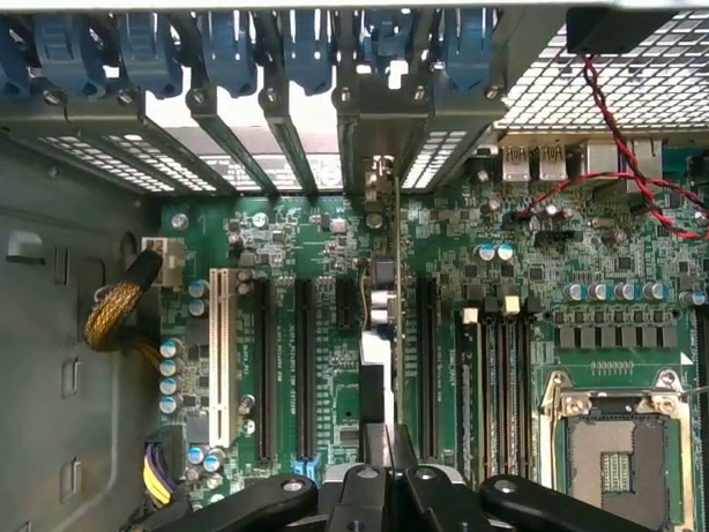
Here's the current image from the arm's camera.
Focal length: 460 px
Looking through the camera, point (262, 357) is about 22.9 cm away.
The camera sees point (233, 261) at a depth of 23.4 cm.
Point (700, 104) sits 17.2 cm from the camera.
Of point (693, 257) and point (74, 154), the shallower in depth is point (74, 154).
